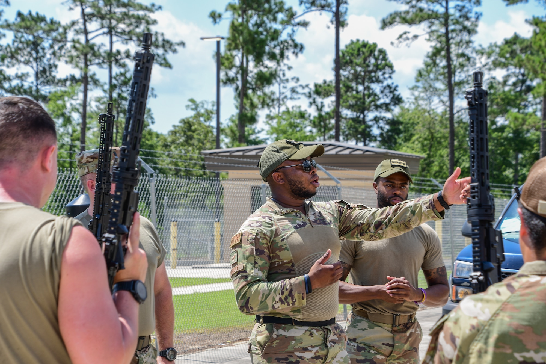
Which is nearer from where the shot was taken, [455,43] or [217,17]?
[217,17]

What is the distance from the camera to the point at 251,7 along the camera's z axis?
24312 millimetres

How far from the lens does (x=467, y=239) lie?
1502 cm

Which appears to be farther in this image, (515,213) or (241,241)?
(515,213)

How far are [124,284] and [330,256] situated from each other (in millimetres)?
1739

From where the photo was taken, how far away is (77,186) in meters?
5.99

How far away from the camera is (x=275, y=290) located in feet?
9.92

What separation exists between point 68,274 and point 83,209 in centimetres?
236

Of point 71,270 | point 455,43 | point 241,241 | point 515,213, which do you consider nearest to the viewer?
point 71,270

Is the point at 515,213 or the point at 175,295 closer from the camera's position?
the point at 515,213

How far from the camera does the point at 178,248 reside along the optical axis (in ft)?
24.5

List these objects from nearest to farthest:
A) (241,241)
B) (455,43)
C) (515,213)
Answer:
(241,241)
(515,213)
(455,43)

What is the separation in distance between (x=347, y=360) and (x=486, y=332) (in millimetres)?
1821

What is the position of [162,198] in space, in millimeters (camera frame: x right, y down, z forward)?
(-1435, 220, 6891)

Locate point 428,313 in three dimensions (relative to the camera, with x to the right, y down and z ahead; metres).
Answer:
(2.64, 2.24, 9.02)

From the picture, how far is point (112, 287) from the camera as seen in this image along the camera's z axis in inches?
71.8

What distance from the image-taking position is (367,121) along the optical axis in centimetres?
4191

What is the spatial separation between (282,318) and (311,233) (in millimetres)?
551

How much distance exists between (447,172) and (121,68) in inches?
990

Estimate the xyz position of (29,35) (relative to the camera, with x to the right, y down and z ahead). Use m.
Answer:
(-11.04, -6.67, 24.08)

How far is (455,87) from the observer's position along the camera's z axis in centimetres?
3612

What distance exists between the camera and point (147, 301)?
9.53 feet

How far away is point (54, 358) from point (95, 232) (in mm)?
1051
